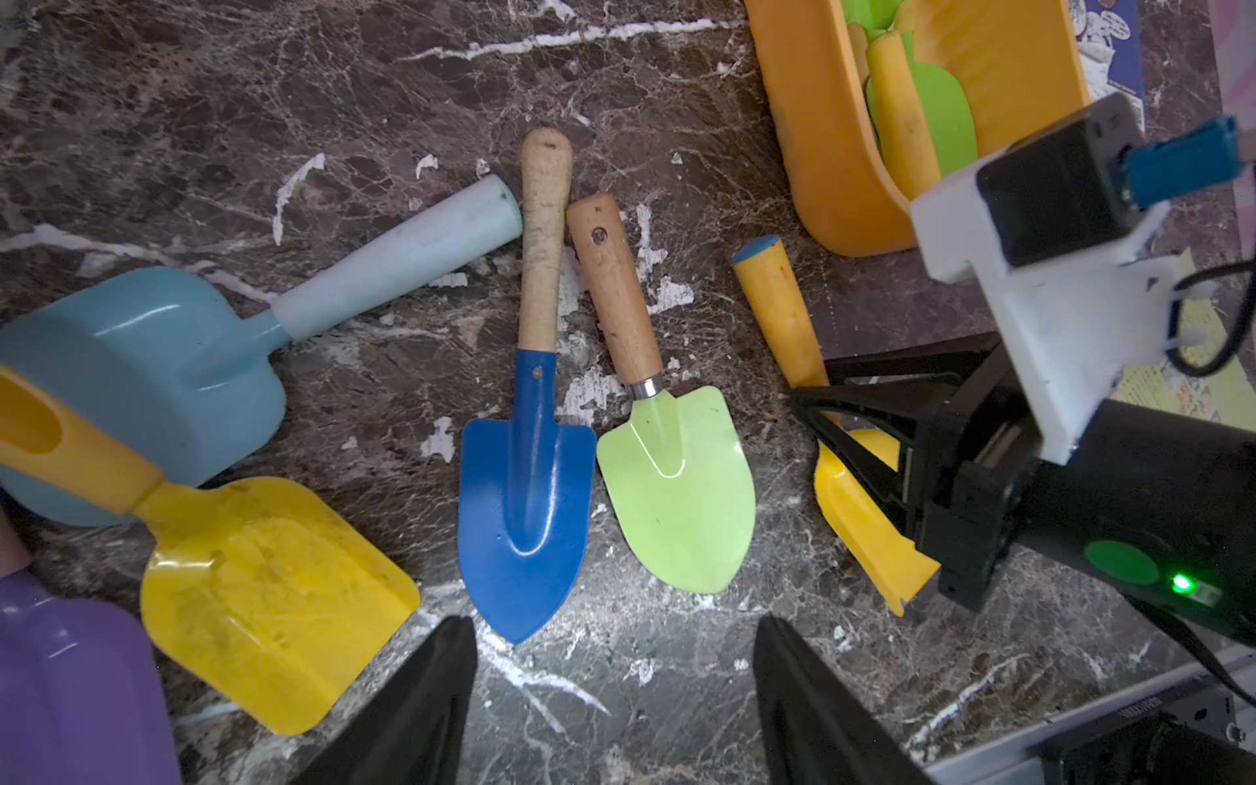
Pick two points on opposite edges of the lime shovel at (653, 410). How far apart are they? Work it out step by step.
Physical span ≈ 19.0 cm
Edges: (580, 201), (718, 592)
Span in the image = √((718 − 580)² + (592 − 201)²) = 415 px
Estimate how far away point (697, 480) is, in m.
0.227
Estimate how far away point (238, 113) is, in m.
0.185
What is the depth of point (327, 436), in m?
0.186
